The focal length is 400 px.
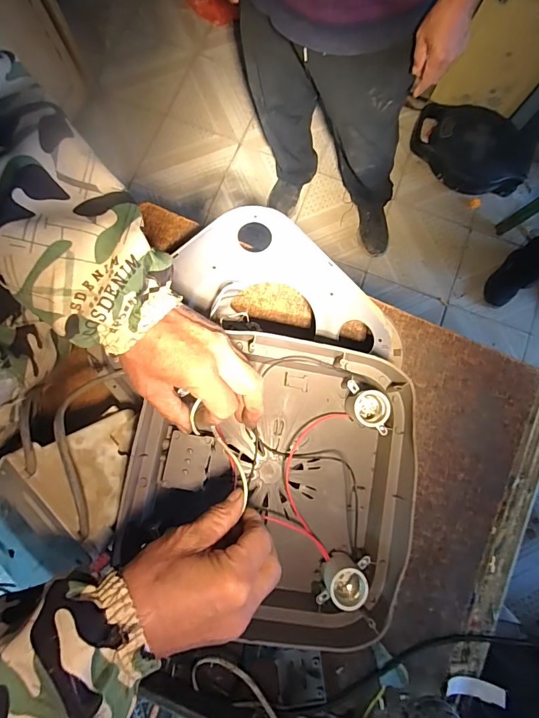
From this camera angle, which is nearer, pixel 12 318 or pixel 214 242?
pixel 12 318

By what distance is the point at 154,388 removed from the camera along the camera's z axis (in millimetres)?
328

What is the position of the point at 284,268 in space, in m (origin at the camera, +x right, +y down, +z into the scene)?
(0.018, -0.107, 0.466)

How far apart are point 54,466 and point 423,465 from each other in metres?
0.41

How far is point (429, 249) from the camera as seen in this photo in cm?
135.4

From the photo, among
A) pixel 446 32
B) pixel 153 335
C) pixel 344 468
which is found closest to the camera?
pixel 153 335

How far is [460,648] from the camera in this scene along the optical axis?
0.50 metres

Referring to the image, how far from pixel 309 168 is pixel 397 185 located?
352 mm

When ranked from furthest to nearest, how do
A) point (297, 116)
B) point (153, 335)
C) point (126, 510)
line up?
point (297, 116)
point (126, 510)
point (153, 335)

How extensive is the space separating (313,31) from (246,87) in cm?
82.2

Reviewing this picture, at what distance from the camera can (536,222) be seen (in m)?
1.36

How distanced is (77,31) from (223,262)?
4.716 ft

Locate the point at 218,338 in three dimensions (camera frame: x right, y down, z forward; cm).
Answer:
(-4.1, -1.7, 32.1)

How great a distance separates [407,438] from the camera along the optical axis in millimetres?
402

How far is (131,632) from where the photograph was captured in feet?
0.82

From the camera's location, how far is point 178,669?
0.49 metres

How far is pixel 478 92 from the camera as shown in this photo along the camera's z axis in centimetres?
126.8

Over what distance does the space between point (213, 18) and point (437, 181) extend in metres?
0.96

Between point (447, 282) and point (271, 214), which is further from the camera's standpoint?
point (447, 282)

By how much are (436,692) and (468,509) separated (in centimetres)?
20.7

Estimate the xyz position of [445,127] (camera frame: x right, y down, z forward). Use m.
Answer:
(0.580, -0.764, 1.272)

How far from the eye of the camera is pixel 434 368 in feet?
1.72
